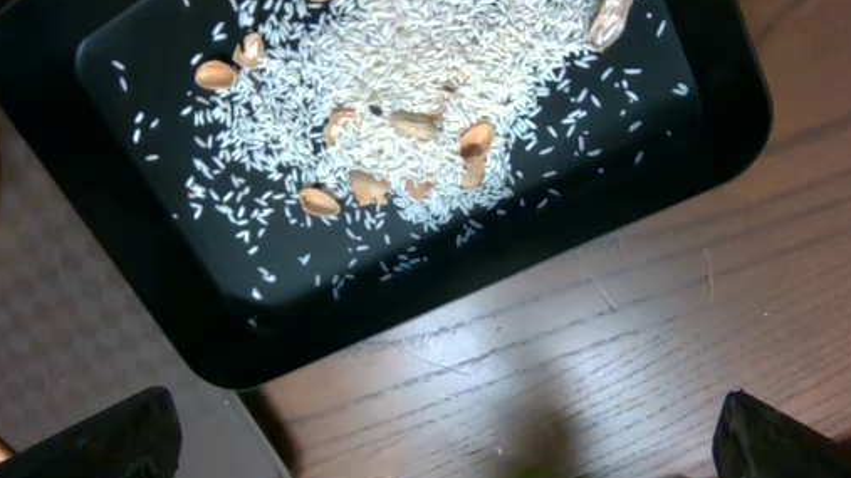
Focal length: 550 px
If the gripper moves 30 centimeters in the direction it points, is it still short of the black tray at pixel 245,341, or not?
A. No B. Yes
A
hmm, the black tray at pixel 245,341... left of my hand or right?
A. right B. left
B
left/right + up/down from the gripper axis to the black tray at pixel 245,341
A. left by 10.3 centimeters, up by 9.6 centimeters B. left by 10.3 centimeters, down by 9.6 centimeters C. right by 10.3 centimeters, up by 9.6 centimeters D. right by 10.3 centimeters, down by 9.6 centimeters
B
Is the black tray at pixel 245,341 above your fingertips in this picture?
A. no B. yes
B
